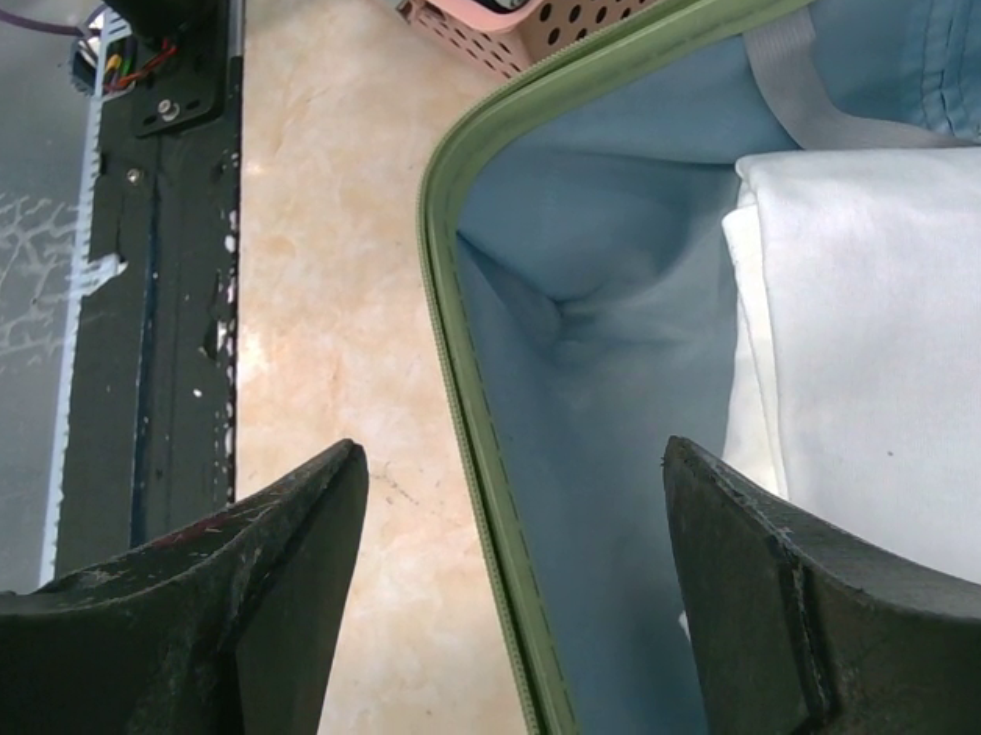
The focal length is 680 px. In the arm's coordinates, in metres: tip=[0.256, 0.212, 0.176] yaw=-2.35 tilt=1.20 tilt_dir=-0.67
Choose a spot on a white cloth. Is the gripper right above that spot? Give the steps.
White cloth: at (964, 378)
Spot straight below the gripper: (610, 515)
Offset right in the picture ≈ 0.116 m
Offset up in the picture ≈ 0.032 m
Picture right, in the arm's axes = (cos(yaw), sin(yaw)) = (cos(-2.35), sin(-2.35)) = (-0.703, -0.711)
Picture up, in the arm's axes = (-sin(yaw), cos(yaw)) = (0.711, -0.703)
Move = offset right · picture right + offset up · picture up = 0.116 · (-0.703, -0.711) + 0.032 · (0.711, -0.703) = (-0.059, -0.105) m
Target = tip + move = (0.256, 0.212) + (-0.059, -0.105) = (0.197, 0.107) m
Length of the move = √((-0.059)² + (-0.105)²) = 0.120 m
Lined up (within 0.02 m)? 0.120 ≥ 0.02, so no
